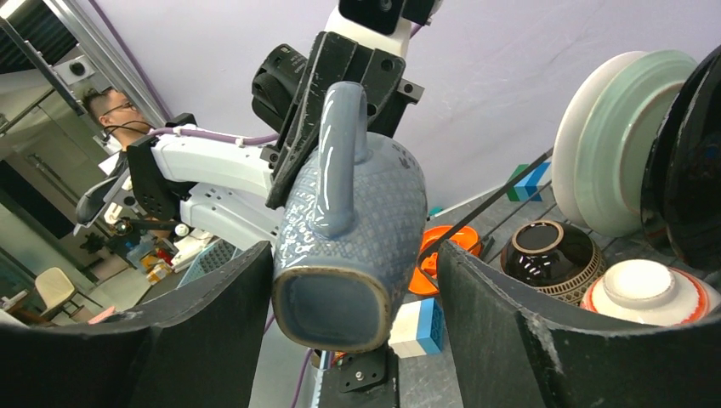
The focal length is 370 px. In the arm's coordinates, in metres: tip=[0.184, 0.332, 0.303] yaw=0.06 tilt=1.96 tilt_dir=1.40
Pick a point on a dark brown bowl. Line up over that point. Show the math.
Dark brown bowl: pixel (552, 257)
Spot straight below the gripper: (354, 246)
Error right in the picture ≈ 0.111 m
Error up in the picture ≈ 0.192 m, ignoring height (the point only appears below the landing spot because of the viewpoint)
Picture right, in the arm's axes = (cos(yaw), sin(yaw)) = (cos(0.06), sin(0.06)) = (0.998, 0.060)
Picture up, in the arm's axes = (-sin(yaw), cos(yaw)) = (-0.060, 0.998)
Move = error right × picture right + error up × picture up = 0.111 × (0.998, 0.060) + 0.192 × (-0.060, 0.998) = (0.099, 0.198) m
New position = tip + move = (0.184, 0.332) + (0.099, 0.198) = (0.283, 0.530) m
Length of the move = √(0.099² + 0.198²) = 0.221 m
Lined up already (within 0.02 m)? 0.221 ≥ 0.02, so no
